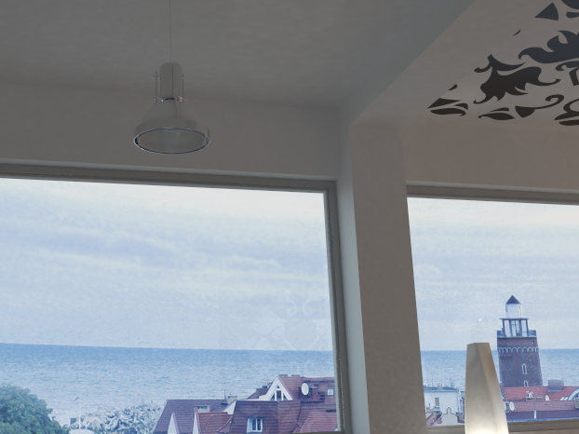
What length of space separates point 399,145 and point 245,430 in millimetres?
2206

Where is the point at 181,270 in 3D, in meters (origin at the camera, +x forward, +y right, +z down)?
(5.40, -0.70, 0.35)

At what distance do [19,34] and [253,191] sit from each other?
184cm

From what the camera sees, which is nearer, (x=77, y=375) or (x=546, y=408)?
(x=77, y=375)

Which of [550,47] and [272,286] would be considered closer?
[550,47]

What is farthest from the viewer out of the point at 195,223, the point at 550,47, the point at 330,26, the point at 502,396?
the point at 502,396

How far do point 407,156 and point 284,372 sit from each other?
1.81m

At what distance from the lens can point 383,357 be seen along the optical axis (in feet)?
17.4

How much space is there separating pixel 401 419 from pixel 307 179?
1.76 m

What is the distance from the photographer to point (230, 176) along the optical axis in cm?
565

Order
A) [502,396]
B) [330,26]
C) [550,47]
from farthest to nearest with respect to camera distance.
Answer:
[502,396] → [550,47] → [330,26]

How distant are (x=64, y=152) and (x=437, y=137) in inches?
105

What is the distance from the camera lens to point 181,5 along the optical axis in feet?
14.5

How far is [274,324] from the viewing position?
5495 mm

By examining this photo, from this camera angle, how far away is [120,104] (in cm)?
544

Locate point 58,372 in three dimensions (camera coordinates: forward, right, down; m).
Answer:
(5.00, -1.40, 0.95)

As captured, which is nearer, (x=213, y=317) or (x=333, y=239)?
(x=213, y=317)

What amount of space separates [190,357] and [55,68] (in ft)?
6.49

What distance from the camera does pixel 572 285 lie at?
6.31 m

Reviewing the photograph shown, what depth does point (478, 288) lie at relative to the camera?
6044mm

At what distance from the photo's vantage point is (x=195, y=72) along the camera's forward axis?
522 centimetres

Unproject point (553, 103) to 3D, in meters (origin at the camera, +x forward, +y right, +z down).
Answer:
(6.01, 1.92, -0.82)

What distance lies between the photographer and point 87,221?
5302 millimetres
